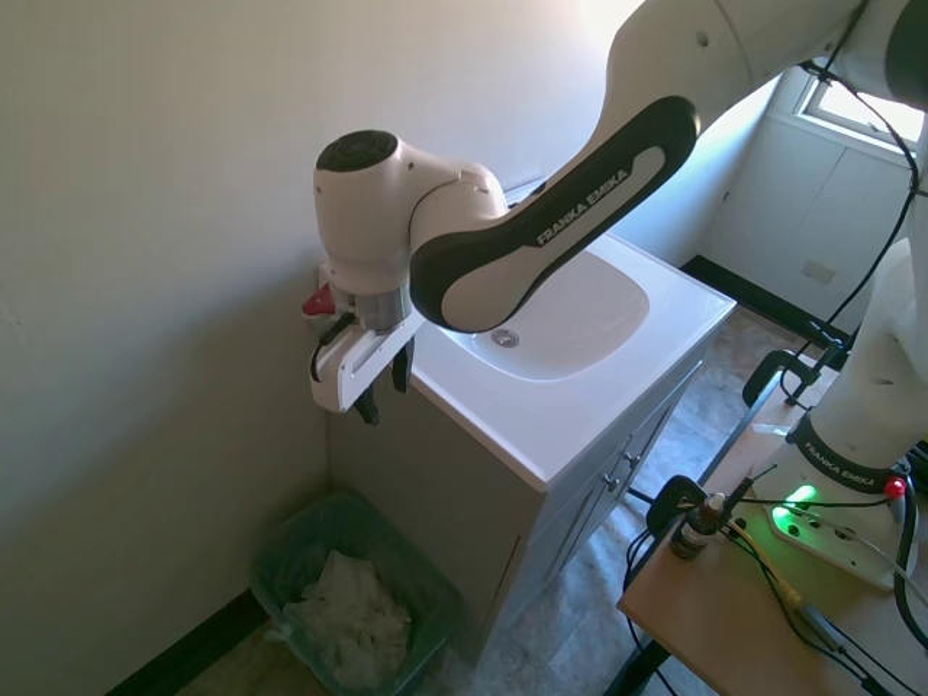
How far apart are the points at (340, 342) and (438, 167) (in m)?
0.197
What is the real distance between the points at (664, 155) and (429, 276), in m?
0.201
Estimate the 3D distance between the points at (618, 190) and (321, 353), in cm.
30.9
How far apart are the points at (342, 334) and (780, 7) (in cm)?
44.7
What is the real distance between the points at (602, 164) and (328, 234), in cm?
24.6
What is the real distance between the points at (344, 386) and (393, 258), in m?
0.146
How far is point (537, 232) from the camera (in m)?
0.446
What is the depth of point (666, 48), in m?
0.426
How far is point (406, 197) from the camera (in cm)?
50.9
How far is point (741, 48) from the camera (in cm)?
42.2
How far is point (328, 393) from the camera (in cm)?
58.9
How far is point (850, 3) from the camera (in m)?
0.421
